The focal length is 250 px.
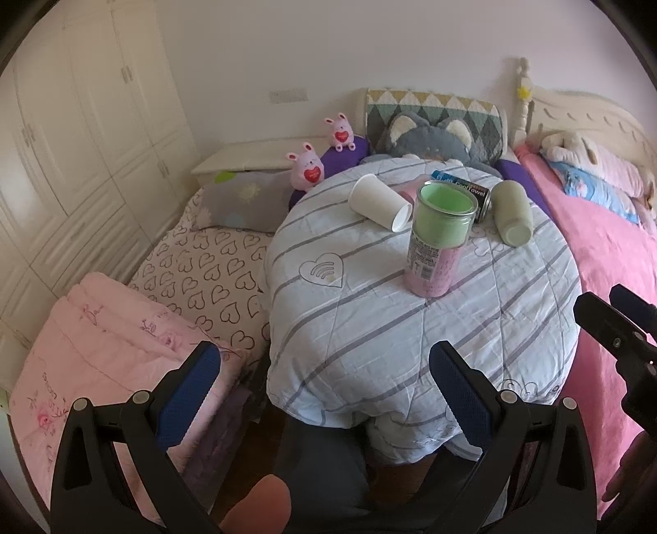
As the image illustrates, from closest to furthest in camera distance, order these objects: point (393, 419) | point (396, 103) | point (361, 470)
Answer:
point (393, 419) < point (361, 470) < point (396, 103)

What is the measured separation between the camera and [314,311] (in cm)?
31.6

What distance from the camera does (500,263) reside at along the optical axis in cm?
32.0

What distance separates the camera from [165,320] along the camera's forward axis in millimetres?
657

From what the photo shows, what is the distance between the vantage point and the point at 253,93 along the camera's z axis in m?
1.292

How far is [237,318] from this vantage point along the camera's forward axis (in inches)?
33.26

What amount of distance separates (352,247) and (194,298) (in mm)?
809

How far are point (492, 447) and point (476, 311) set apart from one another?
278mm

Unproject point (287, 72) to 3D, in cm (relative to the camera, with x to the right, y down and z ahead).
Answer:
(-20.9, -115.6, 113.8)

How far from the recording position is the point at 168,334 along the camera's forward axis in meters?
0.615

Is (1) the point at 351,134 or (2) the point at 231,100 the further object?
(2) the point at 231,100

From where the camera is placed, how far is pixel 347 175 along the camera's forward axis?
0.537m

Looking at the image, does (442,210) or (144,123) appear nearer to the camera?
(442,210)

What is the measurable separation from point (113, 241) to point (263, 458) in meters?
1.539

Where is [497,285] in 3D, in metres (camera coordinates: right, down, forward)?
(0.247, 0.021, 0.296)

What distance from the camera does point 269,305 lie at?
0.410 metres

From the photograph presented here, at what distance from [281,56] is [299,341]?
1538 mm

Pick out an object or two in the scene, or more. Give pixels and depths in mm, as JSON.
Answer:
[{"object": "striped quilted table cover", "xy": [410, 328], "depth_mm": 280}, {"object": "upright pink-and-green canister", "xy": [439, 240], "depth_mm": 240}, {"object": "white paper cup", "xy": [379, 202], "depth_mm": 373}]
